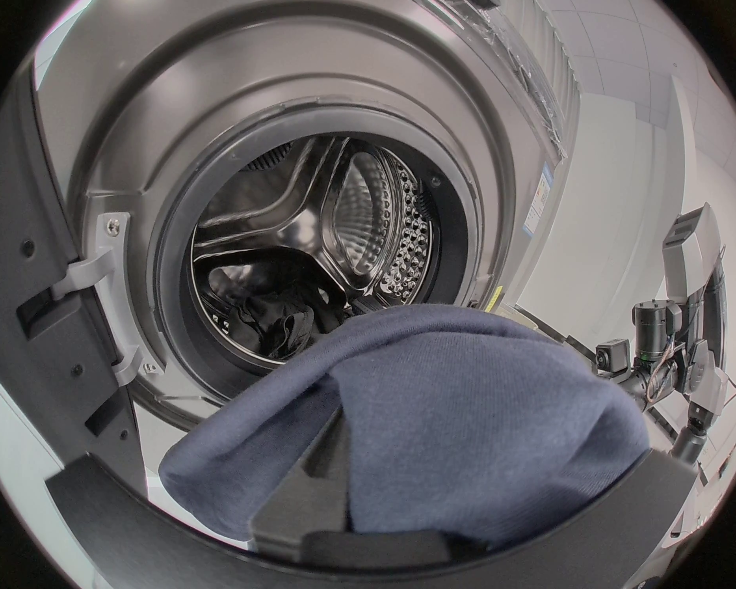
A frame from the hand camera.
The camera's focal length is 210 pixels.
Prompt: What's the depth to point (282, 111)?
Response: It's about 8.0 cm away.

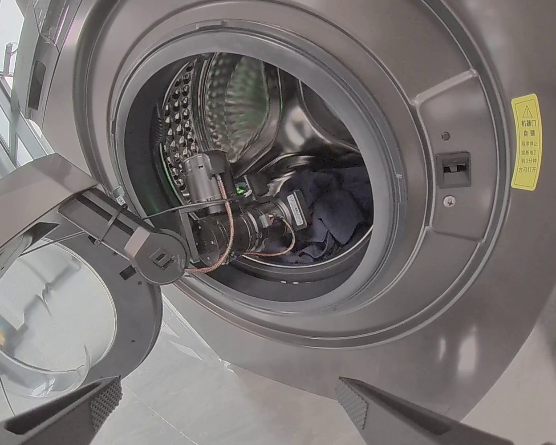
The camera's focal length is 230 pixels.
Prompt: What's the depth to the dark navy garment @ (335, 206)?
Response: It's about 36.0 cm away.

